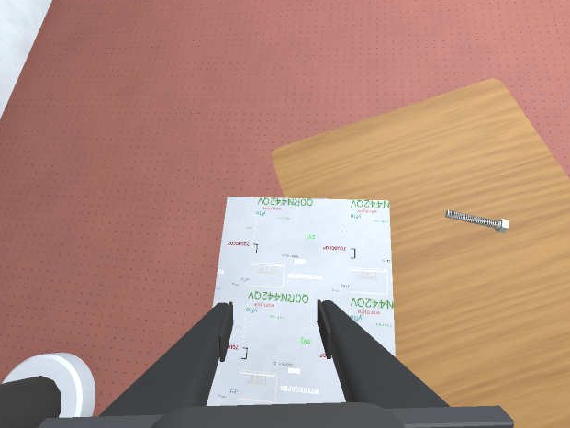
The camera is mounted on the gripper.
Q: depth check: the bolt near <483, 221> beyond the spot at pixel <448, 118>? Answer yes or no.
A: no
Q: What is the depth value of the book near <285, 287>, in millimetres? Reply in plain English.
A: It's about 306 mm away.
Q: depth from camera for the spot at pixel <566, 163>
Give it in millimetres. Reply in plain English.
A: That's 331 mm.
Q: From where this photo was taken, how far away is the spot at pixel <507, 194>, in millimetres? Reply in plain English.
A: The camera is 327 mm from the spot at pixel <507, 194>.
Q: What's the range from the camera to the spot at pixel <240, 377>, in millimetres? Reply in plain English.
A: Estimated at 286 mm.
